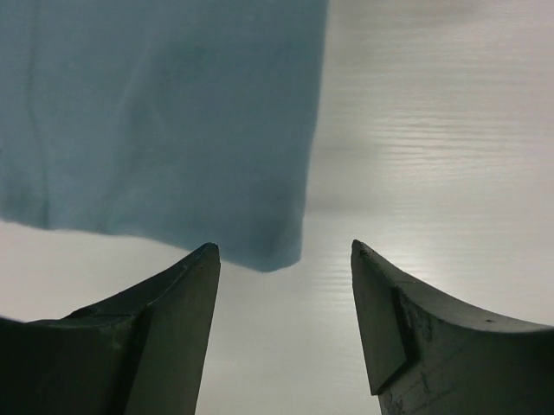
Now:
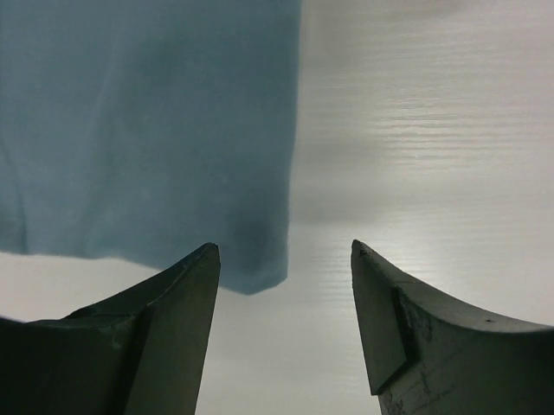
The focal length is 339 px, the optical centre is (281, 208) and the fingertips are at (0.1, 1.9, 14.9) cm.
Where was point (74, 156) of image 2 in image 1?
[102, 136]
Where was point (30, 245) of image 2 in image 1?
[52, 220]
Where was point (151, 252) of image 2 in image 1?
[169, 231]
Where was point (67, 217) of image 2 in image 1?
[90, 194]
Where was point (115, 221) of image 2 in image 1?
[138, 200]
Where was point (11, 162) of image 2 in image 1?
[40, 138]
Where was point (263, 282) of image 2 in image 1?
[278, 261]
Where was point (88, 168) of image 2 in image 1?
[114, 148]
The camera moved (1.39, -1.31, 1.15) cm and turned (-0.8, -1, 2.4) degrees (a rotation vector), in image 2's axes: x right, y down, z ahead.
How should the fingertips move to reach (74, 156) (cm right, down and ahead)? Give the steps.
Match in image 1: (102, 136)
Lens distortion: small
With the camera's turn undone = (102, 136) rotated by (0.8, 1, -2.4) degrees = (106, 139)
Shift in x = 106 - 74 = 32 px
Pixels from centre = 106 - 281 = -175 px
Depth = (focal length · move right - pixels from centre · move ahead) / shift = (339 · 1.39 - (-175) · 1.15) / 32 = (471.21 - (-201.25)) / 32 = 672.46 / 32 = 21.0 cm
Right of the camera ≈ -13.0 cm
Down from the camera ≈ -3.3 cm
From the fingertips = (right, down, depth) - fingertips = (-13.0, -3.3, 21.0) - (0.1, 1.9, 14.9) = (-13.1, -5.2, 6.1) cm
Would the fingertips close on that exact spot? no
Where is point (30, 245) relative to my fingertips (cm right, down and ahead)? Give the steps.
Match in image 1: (52, 220)
Lens distortion: small
With the camera's turn undone = (52, 220) rotated by (0.8, 1, -2.4) degrees = (61, 224)
Shift in x = 61 - 30 = 31 px
Pixels from centre = 61 - 281 = -220 px
Depth = (focal length · move right - pixels from centre · move ahead) / shift = (339 · 1.39 - (-220) · 1.15) / 31 = (471.21 - (-253)) / 31 = 724.21 / 31 = 23.4 cm
Right of the camera ≈ -17.6 cm
Down from the camera ≈ 2.6 cm
From the fingertips = (right, down, depth) - fingertips = (-17.6, 2.6, 23.4) - (0.1, 1.9, 14.9) = (-17.7, 0.7, 8.5) cm
Would the fingertips close on that exact spot? no
